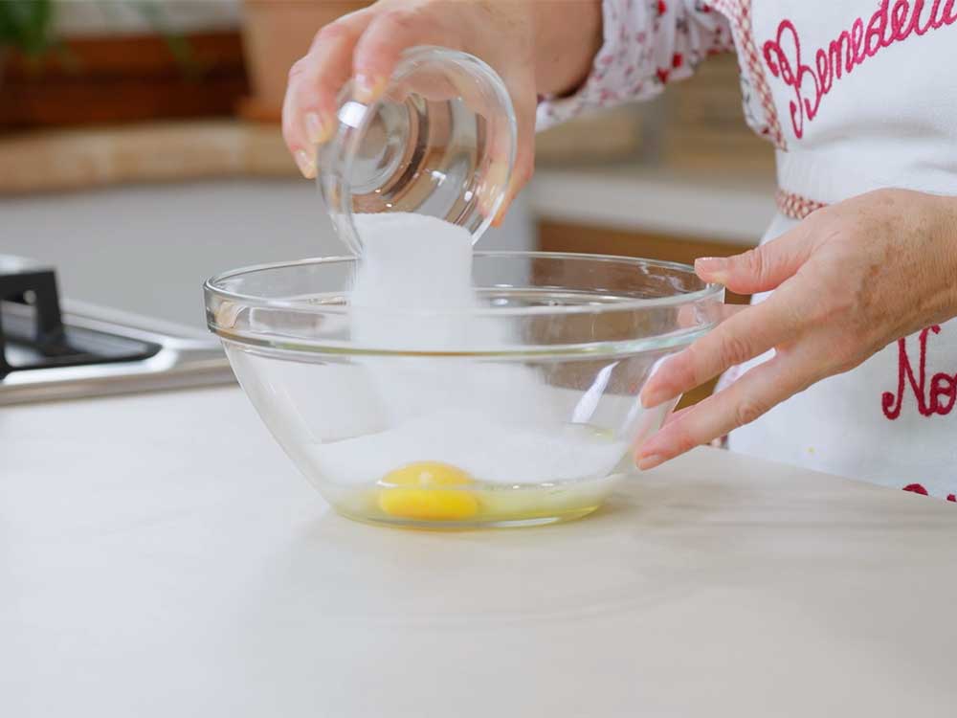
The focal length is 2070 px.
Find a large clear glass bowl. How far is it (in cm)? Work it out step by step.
Pixel: (469, 393)
Edge pixels: (247, 390), (714, 325)
Apparent size = √((714 - 247)² + (390 - 325)²) = 472 px
Physical size ≈ 19.5 cm
Distance from the camera = focal length · physical size / apparent size = 2070 · 19.5 / 472 = 85.5 cm
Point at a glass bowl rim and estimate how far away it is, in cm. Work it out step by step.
Pixel: (482, 311)
Edge pixels: (203, 288), (723, 288)
Apparent size = 723 - 203 = 520 px
Physical size ≈ 21.3 cm
Distance from the camera = focal length · physical size / apparent size = 2070 · 21.3 / 520 = 84.8 cm
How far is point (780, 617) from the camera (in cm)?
76.6
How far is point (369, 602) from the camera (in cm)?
78.1
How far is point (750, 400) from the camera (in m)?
0.858
